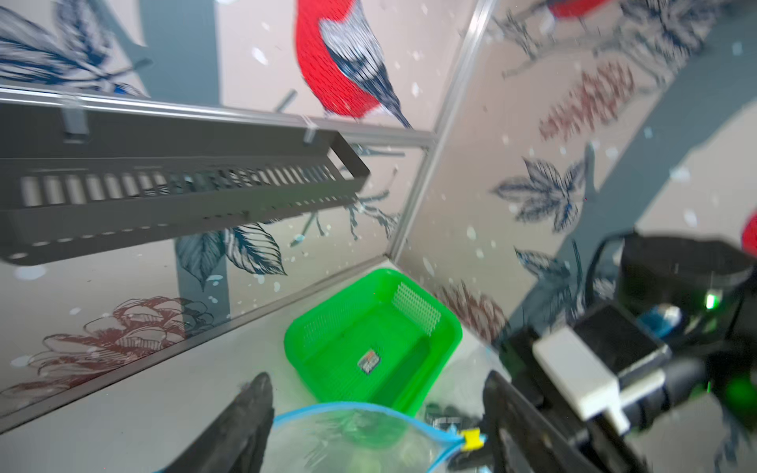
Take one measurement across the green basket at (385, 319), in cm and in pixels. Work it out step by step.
True span ≈ 26.4 cm
Opposite edges: (319, 304), (428, 390)
Span in pixels = √((428 - 319)² + (390 - 304)²) = 139 px
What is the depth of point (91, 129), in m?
0.276
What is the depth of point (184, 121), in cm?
32.7
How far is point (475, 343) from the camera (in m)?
0.749
